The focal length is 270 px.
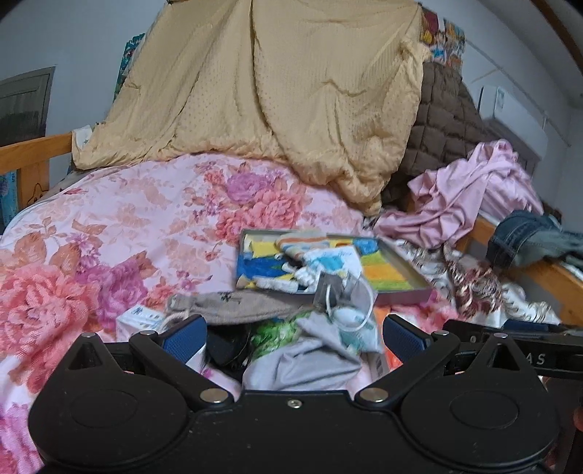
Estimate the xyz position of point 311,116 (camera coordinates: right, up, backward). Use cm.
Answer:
(6.4, 51.5, -95.2)

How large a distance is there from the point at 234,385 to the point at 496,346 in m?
0.257

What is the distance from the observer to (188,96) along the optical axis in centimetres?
80.3

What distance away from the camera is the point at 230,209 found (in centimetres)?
69.1

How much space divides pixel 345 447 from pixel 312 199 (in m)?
0.783

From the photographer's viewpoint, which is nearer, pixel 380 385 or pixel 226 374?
pixel 380 385

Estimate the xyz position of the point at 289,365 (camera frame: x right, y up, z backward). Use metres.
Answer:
(-0.004, -0.098, -0.221)

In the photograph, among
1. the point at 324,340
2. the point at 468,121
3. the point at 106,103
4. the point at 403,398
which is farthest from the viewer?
the point at 106,103

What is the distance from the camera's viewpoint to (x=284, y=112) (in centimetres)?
89.9

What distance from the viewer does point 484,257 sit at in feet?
1.863

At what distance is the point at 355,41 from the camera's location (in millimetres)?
951

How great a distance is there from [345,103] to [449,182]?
559 mm

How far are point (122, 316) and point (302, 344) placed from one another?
8.06 inches

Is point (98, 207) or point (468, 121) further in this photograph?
point (468, 121)

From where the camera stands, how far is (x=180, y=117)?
77.6cm

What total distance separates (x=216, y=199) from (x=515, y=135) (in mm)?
1888

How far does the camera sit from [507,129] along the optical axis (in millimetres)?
1228

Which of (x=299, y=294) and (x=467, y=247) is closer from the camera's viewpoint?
(x=299, y=294)

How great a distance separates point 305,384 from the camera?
0.218 metres

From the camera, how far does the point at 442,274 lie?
52.3cm

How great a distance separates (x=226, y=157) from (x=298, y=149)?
226mm

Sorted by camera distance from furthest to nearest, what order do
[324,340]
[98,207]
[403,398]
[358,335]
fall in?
[98,207] > [358,335] > [324,340] > [403,398]

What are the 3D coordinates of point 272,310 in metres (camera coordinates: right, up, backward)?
(-0.026, -0.067, -0.305)
